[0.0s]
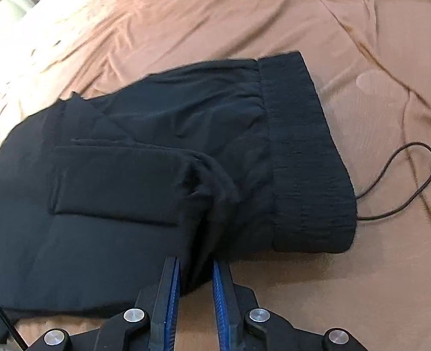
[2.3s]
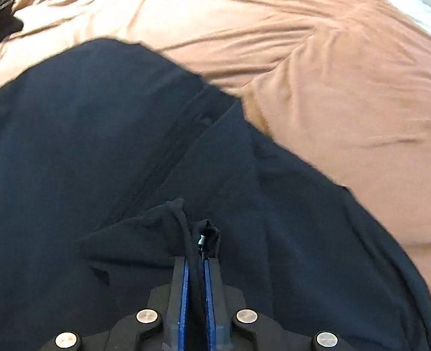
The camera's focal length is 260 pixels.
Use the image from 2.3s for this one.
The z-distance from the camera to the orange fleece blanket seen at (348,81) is 10.2 in.
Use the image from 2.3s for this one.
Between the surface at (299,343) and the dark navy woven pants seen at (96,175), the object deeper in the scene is the dark navy woven pants seen at (96,175).
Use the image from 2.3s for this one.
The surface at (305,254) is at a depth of 5.6 in.
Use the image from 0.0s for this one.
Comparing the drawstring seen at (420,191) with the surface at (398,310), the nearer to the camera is the surface at (398,310).
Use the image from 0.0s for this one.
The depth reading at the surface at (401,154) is 7.1 in.
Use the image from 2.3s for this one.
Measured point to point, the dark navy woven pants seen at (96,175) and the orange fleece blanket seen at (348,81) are 10.4 in apart.
